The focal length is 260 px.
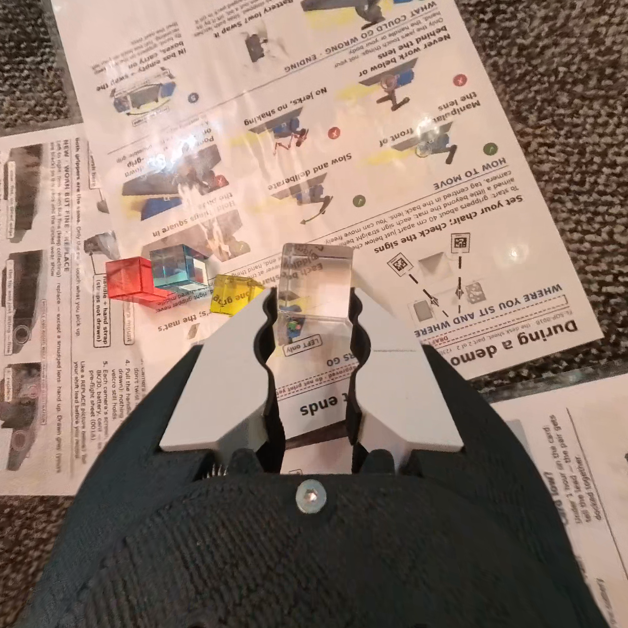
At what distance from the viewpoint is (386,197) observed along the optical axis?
0.18m

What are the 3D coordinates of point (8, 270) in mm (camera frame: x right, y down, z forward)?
(-242, -35, 208)

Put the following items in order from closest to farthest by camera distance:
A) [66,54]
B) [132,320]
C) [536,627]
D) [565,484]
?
[536,627], [565,484], [132,320], [66,54]

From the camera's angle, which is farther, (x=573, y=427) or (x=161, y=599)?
(x=573, y=427)

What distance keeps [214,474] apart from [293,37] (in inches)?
10.70

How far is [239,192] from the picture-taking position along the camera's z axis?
189 millimetres

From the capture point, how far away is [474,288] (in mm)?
166

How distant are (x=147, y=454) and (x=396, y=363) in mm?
72

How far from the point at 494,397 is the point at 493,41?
0.761ft

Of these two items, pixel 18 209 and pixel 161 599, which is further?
pixel 18 209

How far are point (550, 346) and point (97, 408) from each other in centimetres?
30.6

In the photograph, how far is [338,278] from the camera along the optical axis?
143 mm

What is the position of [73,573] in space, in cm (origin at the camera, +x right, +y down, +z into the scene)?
(-4.0, 4.3, 4.4)

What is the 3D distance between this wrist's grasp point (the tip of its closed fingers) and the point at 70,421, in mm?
206

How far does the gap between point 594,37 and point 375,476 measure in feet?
0.94

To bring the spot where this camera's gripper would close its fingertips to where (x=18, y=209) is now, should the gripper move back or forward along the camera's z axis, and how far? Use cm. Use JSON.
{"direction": "forward", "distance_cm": 5.8}

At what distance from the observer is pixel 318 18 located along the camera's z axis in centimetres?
19.0

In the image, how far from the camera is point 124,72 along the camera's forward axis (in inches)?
8.14

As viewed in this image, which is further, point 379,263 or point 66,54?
point 66,54

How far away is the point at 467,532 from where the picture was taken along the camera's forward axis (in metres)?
0.04

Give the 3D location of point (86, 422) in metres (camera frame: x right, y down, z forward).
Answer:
(-0.166, 0.079, 0.192)

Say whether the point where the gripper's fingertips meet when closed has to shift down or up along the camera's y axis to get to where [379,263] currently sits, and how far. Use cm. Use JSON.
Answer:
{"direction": "up", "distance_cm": 2.0}

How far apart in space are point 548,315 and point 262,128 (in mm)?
226

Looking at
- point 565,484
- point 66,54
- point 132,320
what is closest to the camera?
point 565,484

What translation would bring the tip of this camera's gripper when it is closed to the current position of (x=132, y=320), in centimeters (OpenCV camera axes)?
(-13.2, 1.8, 3.9)

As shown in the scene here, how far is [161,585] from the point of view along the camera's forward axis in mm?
40

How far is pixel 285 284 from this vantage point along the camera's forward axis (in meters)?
0.15
